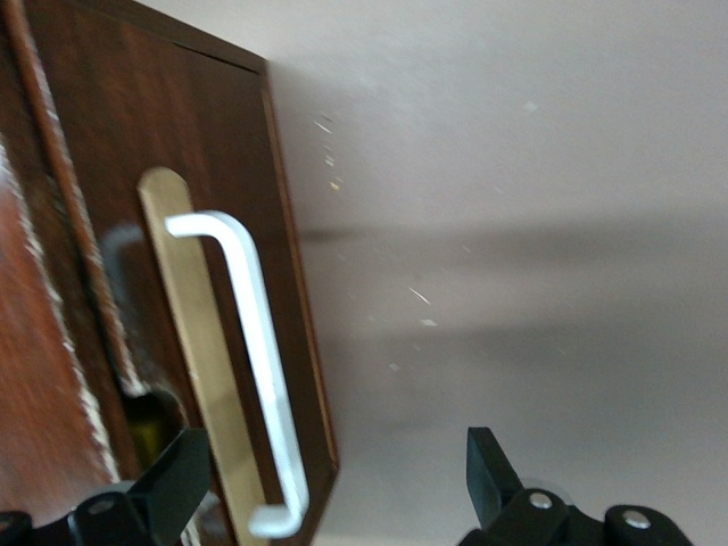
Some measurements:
How far should you strafe to line up with the white bar handle at column 259, row 364 (cm)? Round it. -> 4 cm left
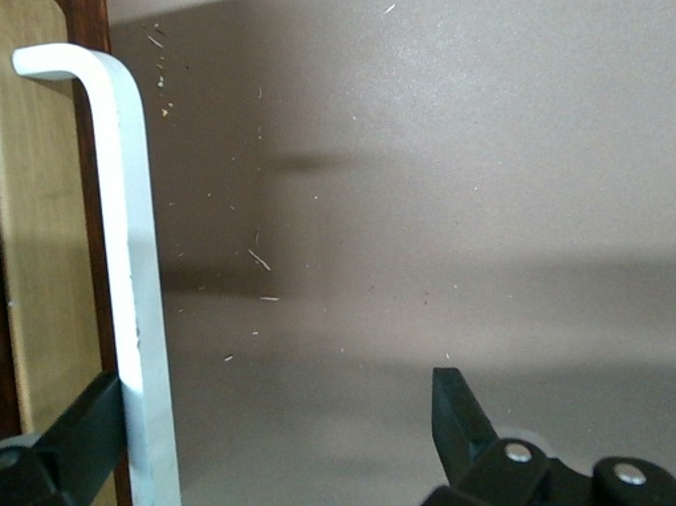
How far should you strafe to line up with the handle bar at column 138, row 294 (cm)? Round it. -> 4 cm left
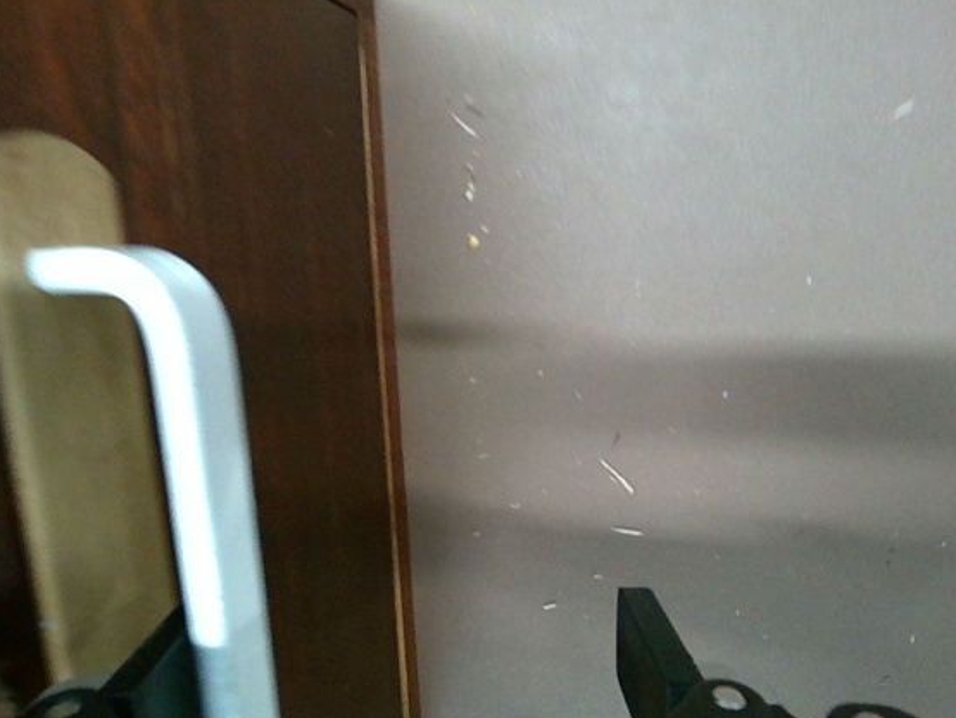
How far should you strafe to line up with the white handle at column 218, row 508 (cm)? Round it. -> 3 cm left
